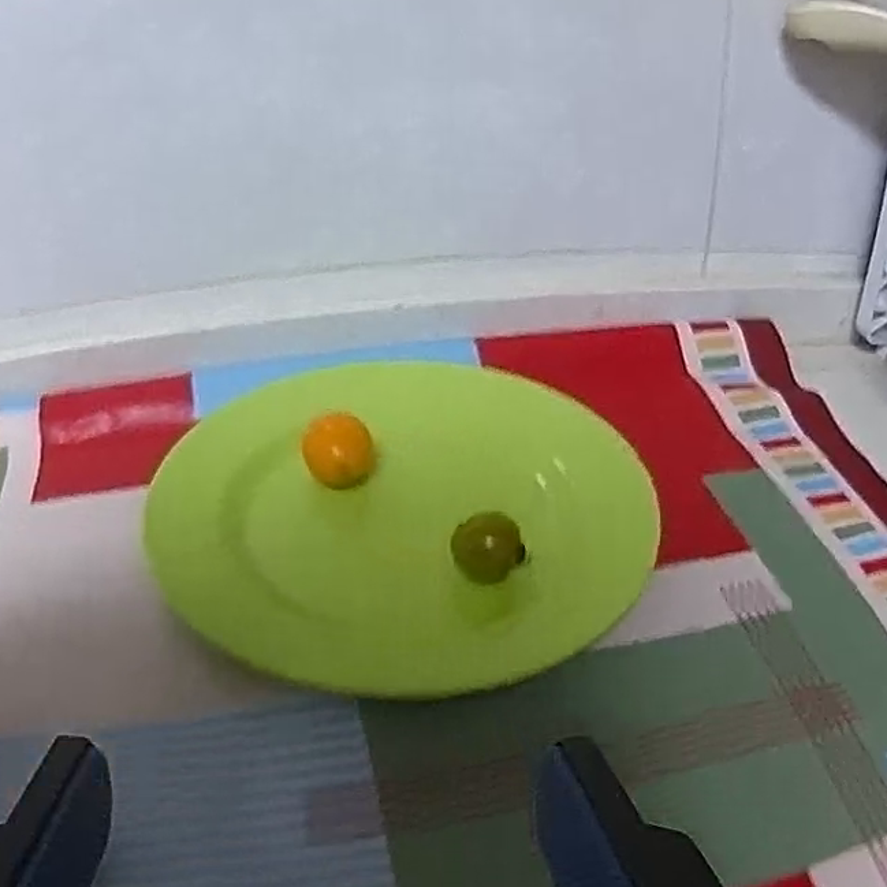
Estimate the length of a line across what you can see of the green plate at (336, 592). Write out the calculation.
True size ≈ 20.8 cm
Edges: (144, 530), (659, 530)
Size in pixels = 659 - 144 = 515 px
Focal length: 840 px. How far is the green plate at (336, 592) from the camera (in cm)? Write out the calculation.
Depth = focal length × true size / size in pixels = 840 × 20.8 / 515 = 33.9 cm
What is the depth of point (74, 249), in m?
0.406
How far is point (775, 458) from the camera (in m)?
0.382
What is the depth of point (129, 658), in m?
0.310
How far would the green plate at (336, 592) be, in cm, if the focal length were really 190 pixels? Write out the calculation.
Depth = focal length × true size / size in pixels = 190 × 20.8 / 515 = 7.7 cm
